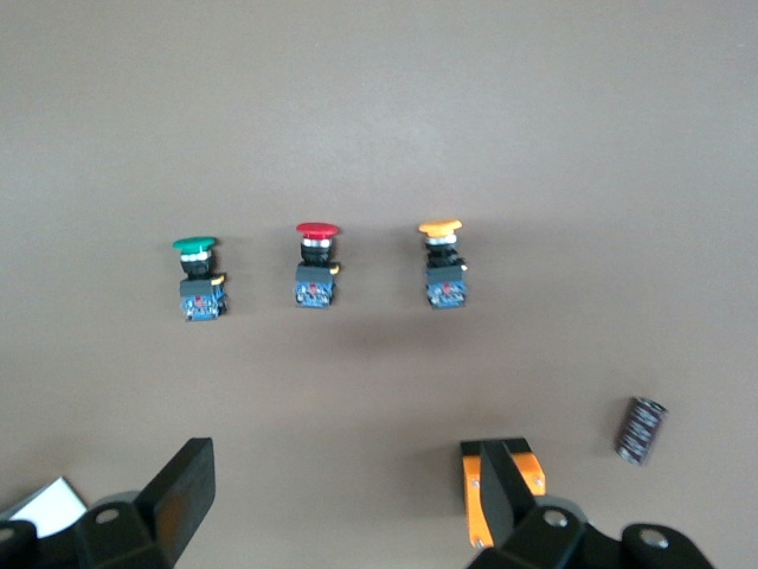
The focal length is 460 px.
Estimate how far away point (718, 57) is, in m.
0.399
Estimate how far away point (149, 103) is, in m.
0.429
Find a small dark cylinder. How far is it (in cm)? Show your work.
Position in the image: (643, 420)
Endpoints: (625, 459), (651, 400)
Apparent span = sqrt((651 - 625)^2 + (459 - 400)^2) = 64 px
True span: about 6.5 cm
Distance from the camera = focal length * true span / apparent span = 460 * 6.5 / 64 = 46.7 cm
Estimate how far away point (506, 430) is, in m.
0.488
